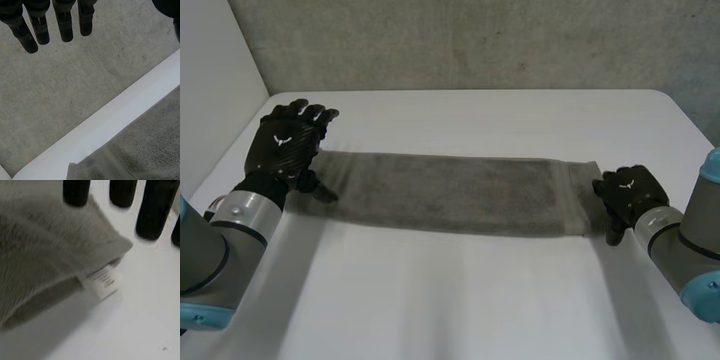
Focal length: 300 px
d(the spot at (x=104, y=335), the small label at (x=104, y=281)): 2.2 inches
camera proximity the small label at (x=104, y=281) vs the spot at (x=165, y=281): the small label at (x=104, y=281)
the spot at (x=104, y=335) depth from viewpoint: 8.4 inches
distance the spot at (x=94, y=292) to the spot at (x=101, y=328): 1.3 inches
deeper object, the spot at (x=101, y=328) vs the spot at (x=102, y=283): the spot at (x=102, y=283)
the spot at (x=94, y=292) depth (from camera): 9.3 inches
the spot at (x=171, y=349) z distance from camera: 10.5 inches
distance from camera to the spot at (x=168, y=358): 10.1 inches
